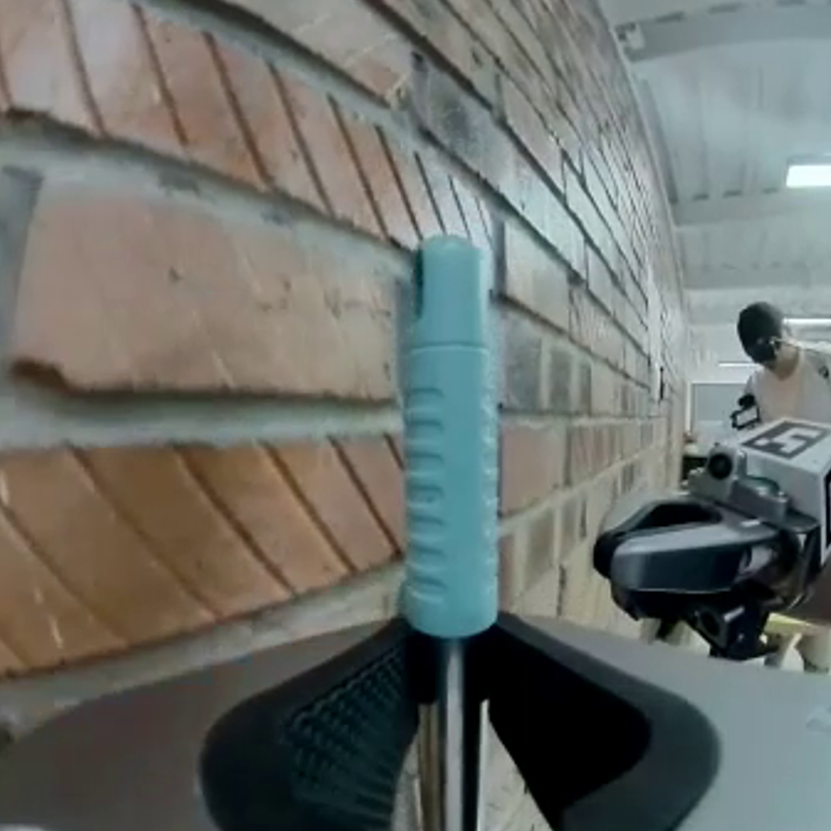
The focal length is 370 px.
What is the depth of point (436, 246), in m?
0.094
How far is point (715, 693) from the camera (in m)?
0.050
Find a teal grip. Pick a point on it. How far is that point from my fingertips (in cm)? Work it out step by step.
Where the fingertips would meet: pixel (475, 598), depth ≈ 11.0 cm
Teal grip: pixel (453, 448), depth ≈ 9.3 cm
Ahead = object depth − fingertip depth = 9.3 − 11.0 = -1.7 cm
Right of the fingertips ≈ -0.7 cm
Down from the fingertips ≈ -4.8 cm
Straight-line distance = √(ahead² + right² + down²) = √((-1.7)² + (-0.7)² + (-4.8)²) = 5.1 cm
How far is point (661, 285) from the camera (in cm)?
103.3
